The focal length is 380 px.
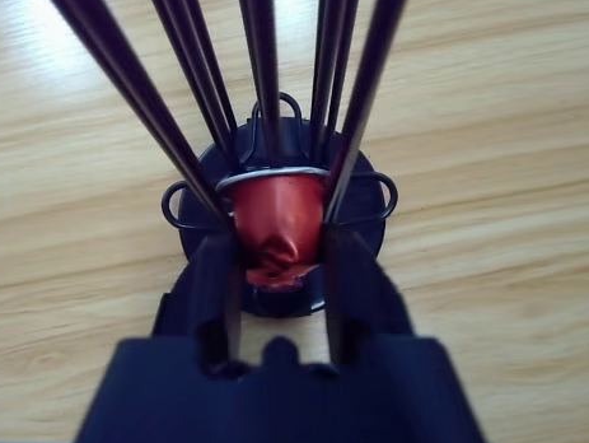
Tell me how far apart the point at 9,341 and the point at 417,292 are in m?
0.22

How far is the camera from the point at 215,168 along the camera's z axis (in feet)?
0.66

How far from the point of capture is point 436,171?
0.21m

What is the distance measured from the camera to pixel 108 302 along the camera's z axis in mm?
195

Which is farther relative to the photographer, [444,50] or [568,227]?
[444,50]

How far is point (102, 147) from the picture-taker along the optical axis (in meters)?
0.22

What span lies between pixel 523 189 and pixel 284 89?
0.14 m

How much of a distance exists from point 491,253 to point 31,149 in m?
0.26

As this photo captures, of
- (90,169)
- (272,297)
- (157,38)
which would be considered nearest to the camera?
(272,297)

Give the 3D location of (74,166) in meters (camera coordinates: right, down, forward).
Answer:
(-0.127, -0.032, 0.215)

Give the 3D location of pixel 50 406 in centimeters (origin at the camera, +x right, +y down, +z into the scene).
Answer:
(-12.5, 9.5, 18.2)

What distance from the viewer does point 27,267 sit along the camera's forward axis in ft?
0.66

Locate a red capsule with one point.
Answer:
(276,220)

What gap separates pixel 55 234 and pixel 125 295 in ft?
0.18

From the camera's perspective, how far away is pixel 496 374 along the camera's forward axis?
7.23 inches

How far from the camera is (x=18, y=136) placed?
0.22 meters

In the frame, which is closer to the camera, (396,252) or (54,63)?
(396,252)

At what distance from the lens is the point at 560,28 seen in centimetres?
23.3

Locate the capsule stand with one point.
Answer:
(194, 186)
